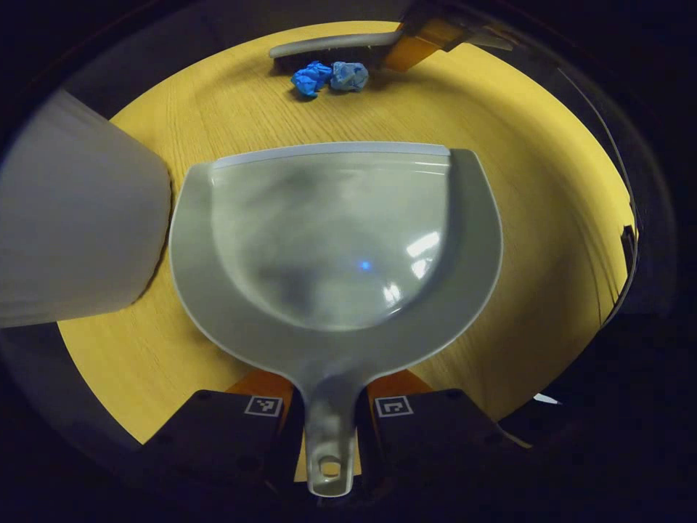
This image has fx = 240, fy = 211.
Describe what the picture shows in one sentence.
A gripper holds a grey dustpan by its handle over a wooden table, with a brush and two crumpled blue pieces at the far side and a whitish container on the left.
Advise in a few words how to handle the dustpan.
Grip the handle firmly and keep it level.
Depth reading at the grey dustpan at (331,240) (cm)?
15.1 cm
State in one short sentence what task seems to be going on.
Crumpled blue bits are apparently being swept into a dustpan.
